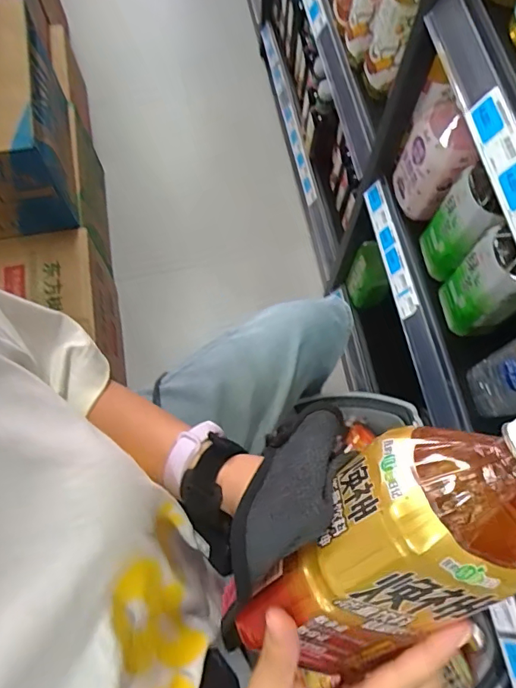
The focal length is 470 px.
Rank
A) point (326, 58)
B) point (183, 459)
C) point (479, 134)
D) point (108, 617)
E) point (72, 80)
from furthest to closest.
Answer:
point (72, 80) > point (326, 58) > point (479, 134) > point (183, 459) > point (108, 617)

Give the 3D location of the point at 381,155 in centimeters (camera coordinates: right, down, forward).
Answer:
(20.1, -30.0, 75.4)

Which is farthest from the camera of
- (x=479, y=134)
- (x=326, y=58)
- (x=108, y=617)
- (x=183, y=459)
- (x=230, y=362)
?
(x=326, y=58)

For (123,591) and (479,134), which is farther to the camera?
(479,134)

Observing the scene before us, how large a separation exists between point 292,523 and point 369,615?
60 millimetres

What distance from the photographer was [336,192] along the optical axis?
45.00 inches

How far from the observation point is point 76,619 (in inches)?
8.25

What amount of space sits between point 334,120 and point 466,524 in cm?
106.7

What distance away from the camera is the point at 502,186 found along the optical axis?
444 millimetres

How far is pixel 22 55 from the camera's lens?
2.855 ft

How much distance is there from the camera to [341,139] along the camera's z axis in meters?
1.115

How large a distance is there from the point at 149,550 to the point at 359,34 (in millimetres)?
870

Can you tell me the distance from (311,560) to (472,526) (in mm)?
84

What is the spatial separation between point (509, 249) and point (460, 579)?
441 mm

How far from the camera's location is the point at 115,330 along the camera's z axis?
107.2 cm

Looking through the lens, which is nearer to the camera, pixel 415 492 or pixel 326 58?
pixel 415 492

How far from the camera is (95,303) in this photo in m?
0.987

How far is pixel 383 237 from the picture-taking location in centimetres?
76.6

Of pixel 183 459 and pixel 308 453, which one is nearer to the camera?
pixel 308 453

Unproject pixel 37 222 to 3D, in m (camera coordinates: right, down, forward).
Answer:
(-0.449, -0.246, 0.980)

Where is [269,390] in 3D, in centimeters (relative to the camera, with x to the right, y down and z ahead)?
(1.7, 6.2, 61.1)

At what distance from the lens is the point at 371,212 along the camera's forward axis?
77.7cm

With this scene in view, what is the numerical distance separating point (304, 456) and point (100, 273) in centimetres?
88.8
